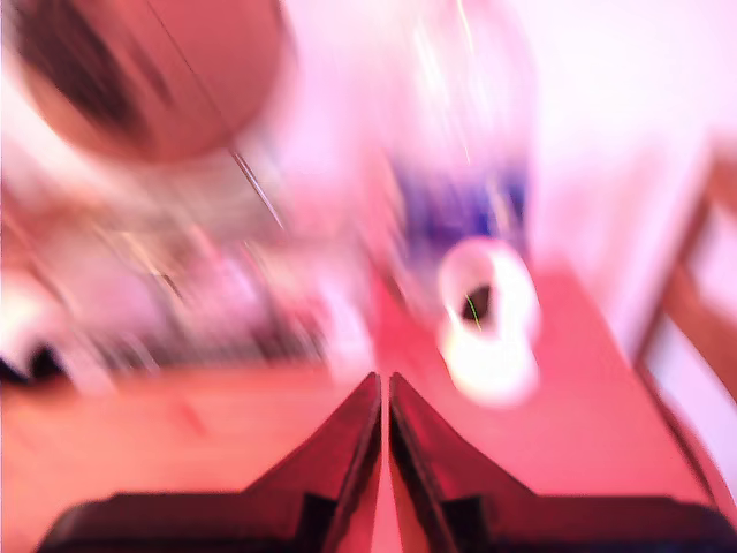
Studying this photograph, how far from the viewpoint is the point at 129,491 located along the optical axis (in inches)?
17.05

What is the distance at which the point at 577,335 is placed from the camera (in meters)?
0.60

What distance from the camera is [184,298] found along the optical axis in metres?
0.51

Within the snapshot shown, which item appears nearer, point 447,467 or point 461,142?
point 447,467

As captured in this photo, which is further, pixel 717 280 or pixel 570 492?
pixel 717 280

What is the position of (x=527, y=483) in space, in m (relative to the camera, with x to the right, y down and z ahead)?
(0.120, 0.162, 0.416)

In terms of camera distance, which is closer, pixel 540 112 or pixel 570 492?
pixel 570 492

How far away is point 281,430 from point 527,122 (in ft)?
1.32

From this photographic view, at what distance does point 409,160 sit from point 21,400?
47.6cm

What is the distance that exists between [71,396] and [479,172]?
1.588 ft

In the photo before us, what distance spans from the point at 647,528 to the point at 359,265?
1.564 feet

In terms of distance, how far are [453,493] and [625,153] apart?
61.5cm

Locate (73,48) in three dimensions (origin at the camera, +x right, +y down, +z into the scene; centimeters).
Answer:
(-28.4, -21.6, 48.9)

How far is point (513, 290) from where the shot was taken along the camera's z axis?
1.533 feet

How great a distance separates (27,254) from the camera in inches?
23.14

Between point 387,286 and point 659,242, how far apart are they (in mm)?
355

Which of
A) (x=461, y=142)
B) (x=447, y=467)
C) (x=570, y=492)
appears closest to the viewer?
(x=447, y=467)

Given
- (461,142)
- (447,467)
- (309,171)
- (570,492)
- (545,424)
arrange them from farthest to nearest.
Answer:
1. (309,171)
2. (461,142)
3. (545,424)
4. (570,492)
5. (447,467)

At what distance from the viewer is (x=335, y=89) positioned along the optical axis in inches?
21.39

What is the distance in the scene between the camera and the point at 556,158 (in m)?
0.60

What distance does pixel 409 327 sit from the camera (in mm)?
615

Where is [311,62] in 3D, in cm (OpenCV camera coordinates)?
(-6.6, -22.1, 53.3)

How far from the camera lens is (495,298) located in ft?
1.54
